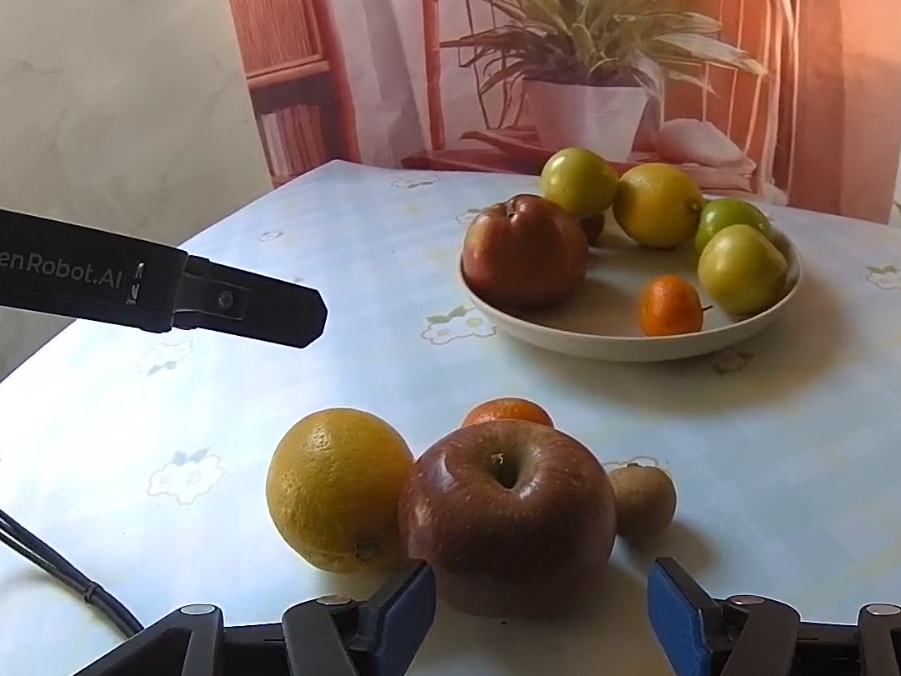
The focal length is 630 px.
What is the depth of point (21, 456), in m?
0.298
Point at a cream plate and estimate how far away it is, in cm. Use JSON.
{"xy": [745, 329], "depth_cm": 27.9}
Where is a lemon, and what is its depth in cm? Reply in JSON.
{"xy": [658, 203], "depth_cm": 35.6}
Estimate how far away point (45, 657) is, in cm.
19.0
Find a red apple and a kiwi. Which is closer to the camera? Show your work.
Red apple: at (524, 251), depth ≈ 31.0 cm
Kiwi: at (640, 498), depth ≈ 20.8 cm
Depths: 20.8 < 31.0
Closer to the camera: kiwi
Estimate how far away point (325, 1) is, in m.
0.605
